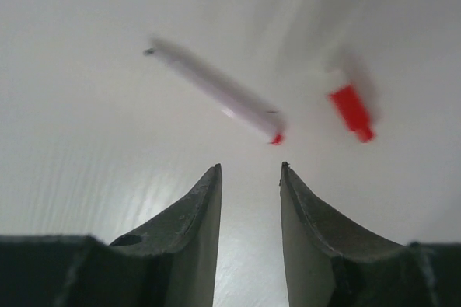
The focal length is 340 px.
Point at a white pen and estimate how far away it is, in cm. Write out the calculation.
Pixel: (246, 107)
Opposite edges: (151, 45), (283, 132)
Apparent size = √((283 - 151)² + (132 - 45)²) = 158 px
Real size ≈ 8.5 cm
Distance from the camera = focal length · real size / apparent size = 340 · 8.5 / 158 = 18.3 cm
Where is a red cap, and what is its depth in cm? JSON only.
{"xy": [347, 100], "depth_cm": 16.9}
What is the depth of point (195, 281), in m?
0.073
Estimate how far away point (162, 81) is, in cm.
18.5
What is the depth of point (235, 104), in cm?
18.5
